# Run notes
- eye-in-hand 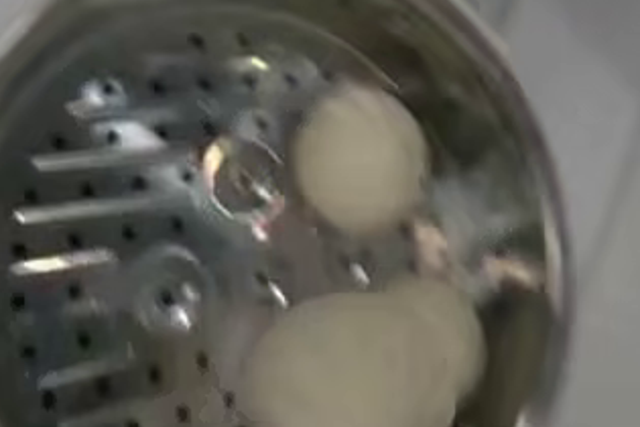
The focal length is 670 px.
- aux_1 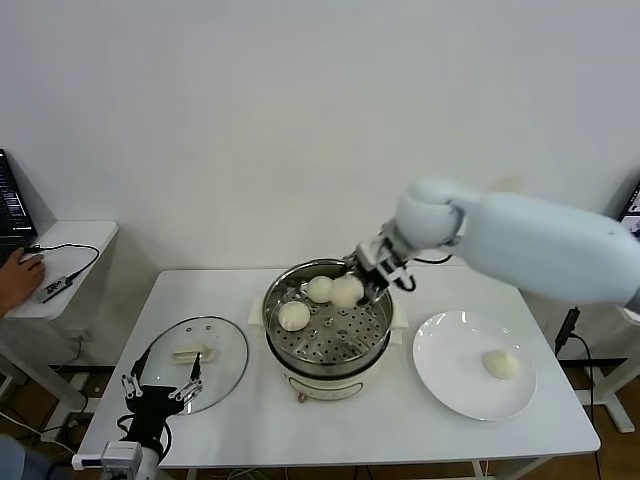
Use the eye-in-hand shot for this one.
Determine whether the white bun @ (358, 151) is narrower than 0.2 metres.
Yep
